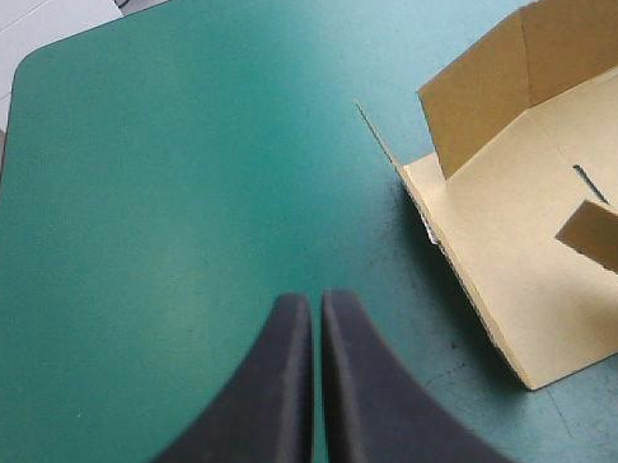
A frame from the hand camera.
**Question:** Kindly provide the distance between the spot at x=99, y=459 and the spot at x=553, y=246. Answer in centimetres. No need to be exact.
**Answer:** 33 centimeters

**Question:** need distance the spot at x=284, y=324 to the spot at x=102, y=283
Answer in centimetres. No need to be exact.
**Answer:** 43 centimeters

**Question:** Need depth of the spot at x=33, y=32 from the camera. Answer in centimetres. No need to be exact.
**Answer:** 136 centimeters

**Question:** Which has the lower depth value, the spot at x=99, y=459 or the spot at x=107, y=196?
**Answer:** the spot at x=99, y=459

